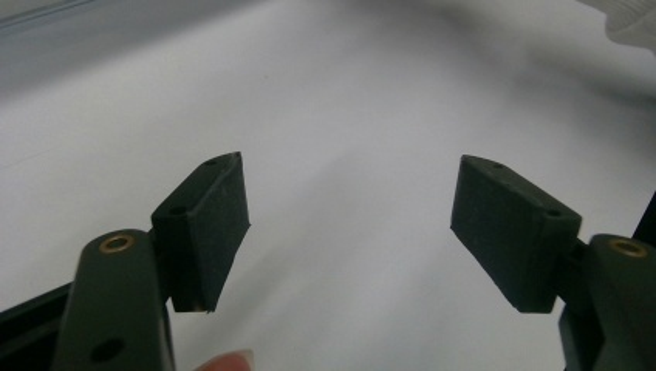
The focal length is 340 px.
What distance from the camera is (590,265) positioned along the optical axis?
67 mm

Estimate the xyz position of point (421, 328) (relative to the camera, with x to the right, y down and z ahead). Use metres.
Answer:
(0.041, 0.061, 0.142)

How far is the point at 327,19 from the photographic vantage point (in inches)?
8.81

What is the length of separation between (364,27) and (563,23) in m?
0.187

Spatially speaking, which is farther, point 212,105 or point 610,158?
point 610,158

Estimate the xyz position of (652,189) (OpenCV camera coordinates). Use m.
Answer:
(0.211, 0.003, 0.215)

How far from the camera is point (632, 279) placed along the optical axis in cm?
6.0

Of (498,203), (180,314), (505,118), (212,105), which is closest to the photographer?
(498,203)

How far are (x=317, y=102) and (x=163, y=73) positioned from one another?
0.084 metres

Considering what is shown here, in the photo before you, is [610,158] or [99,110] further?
[610,158]

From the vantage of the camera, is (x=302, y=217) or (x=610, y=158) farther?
(x=610, y=158)

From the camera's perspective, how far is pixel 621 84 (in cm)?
26.2

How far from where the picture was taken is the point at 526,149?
0.680ft

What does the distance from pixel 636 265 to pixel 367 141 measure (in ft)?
0.431

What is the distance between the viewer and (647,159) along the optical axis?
8.96 inches

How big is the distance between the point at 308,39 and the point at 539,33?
0.195 meters

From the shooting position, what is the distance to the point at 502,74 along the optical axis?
0.235 meters

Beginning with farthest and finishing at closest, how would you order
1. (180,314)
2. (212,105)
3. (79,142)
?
(212,105), (79,142), (180,314)

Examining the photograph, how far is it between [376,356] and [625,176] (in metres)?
0.206

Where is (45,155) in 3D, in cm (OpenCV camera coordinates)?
(-12.2, -1.3, 14.4)

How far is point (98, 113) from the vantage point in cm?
15.9

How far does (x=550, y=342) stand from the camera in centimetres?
15.2

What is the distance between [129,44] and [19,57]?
0.049m
